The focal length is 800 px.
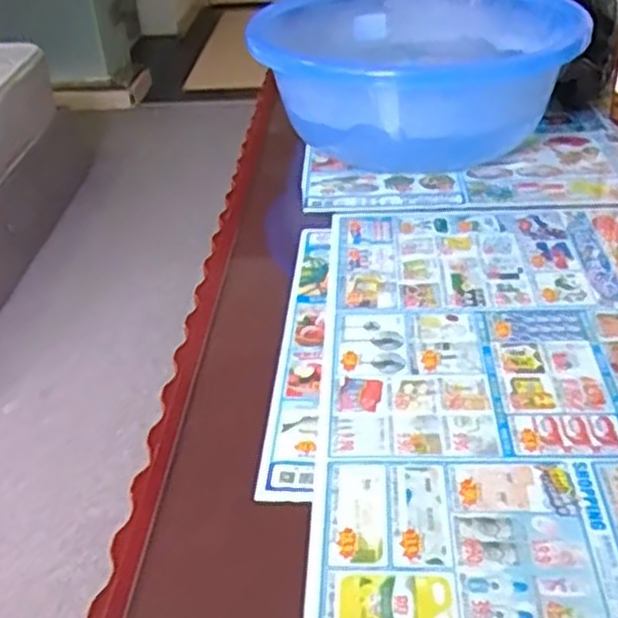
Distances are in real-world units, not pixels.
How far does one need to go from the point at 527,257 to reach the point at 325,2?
421 millimetres

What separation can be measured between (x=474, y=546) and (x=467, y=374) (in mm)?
134

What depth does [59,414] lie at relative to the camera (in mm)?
1685

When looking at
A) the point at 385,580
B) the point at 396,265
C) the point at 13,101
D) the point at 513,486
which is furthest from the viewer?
the point at 13,101

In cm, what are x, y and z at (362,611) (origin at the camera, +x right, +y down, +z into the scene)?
(2.4, 13.8, 36.9)

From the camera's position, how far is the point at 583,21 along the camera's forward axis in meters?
0.748

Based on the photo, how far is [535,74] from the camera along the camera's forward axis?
2.345 ft

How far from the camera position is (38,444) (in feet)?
5.290

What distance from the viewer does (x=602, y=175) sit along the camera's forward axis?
2.403ft

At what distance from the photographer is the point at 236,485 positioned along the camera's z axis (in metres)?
0.436

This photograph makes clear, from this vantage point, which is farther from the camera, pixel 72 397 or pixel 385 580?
pixel 72 397

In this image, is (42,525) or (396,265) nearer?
(396,265)

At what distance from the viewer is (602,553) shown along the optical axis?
1.269 ft

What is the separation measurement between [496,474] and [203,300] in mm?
265

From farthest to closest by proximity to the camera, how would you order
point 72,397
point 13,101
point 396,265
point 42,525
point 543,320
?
point 13,101
point 72,397
point 42,525
point 396,265
point 543,320

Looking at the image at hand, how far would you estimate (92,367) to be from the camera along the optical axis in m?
1.754

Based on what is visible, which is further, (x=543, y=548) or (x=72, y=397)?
(x=72, y=397)

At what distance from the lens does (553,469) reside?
433mm

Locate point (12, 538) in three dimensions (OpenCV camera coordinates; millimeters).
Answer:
(-521, 403, 1419)

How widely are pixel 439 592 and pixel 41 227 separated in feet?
7.428

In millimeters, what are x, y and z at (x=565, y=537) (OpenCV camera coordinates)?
(126, 112, 395)

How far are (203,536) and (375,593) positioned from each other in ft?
0.302

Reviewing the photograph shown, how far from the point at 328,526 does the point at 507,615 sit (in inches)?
3.79
